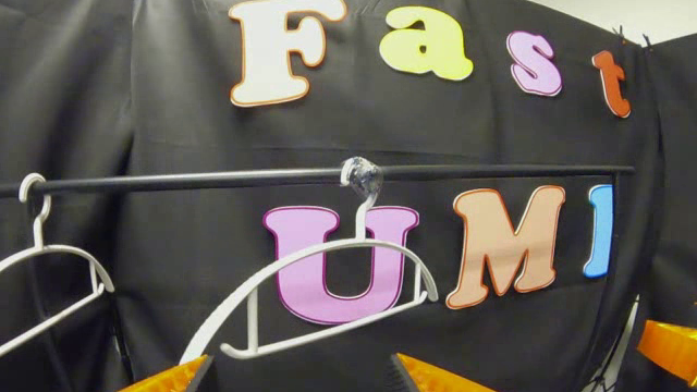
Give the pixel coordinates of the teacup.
I can't see the teacup here.
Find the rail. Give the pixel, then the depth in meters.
(316, 178), 0.325 meters
